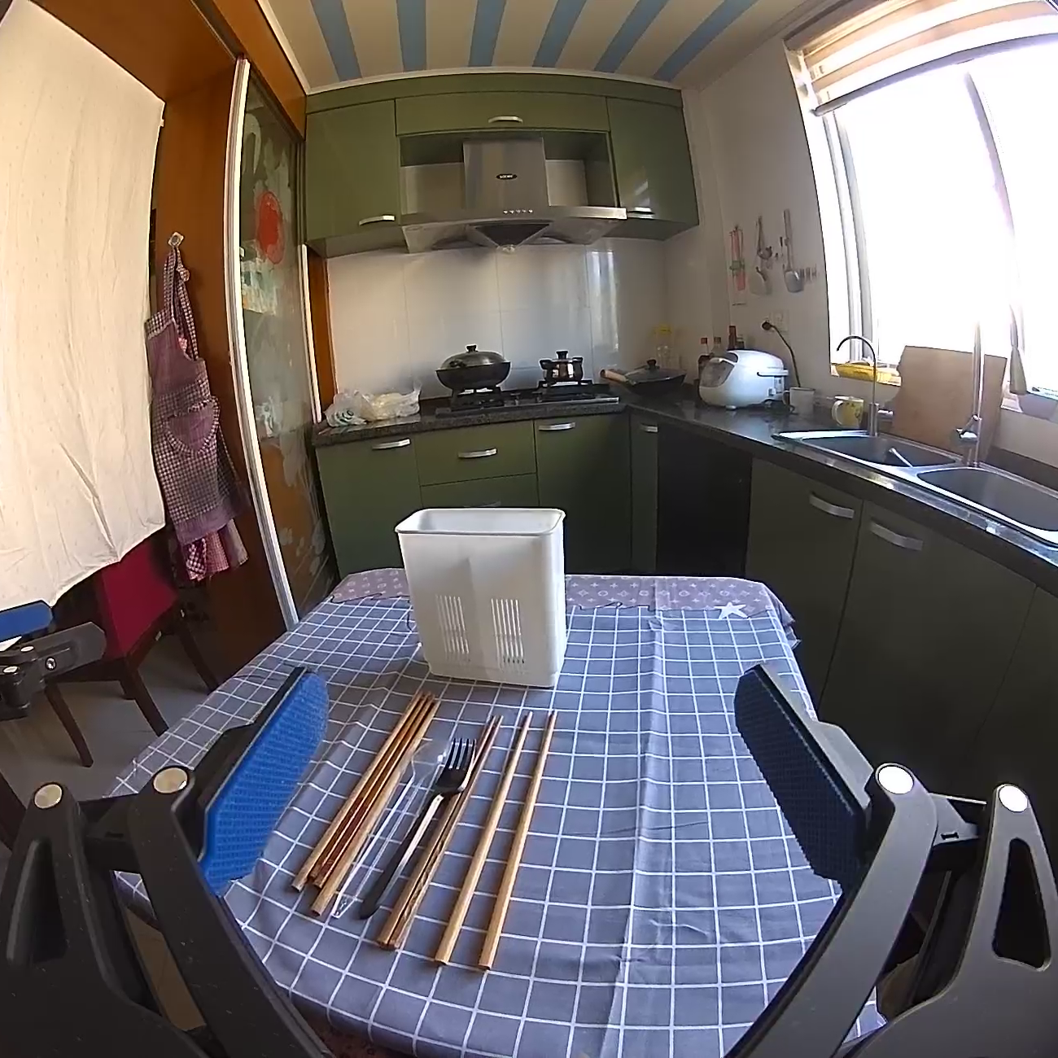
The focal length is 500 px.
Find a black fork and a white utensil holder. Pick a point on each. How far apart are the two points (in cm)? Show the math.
Black fork: at (425, 814), depth ≈ 31.5 cm
White utensil holder: at (484, 594), depth ≈ 43.1 cm
Difference in the image plane ≈ 15.3 cm
Depth difference = 43.1 - 31.5 = 11.6 cm
Total distance = sqrt(difference in the image plane^2 + depth difference^2) = sqrt(15.3^2 + 11.6^2) = 19.2 cm
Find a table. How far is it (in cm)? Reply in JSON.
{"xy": [692, 814], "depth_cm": 29.9}
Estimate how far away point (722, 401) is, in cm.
164.7
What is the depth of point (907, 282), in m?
1.07
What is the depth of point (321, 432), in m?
1.86
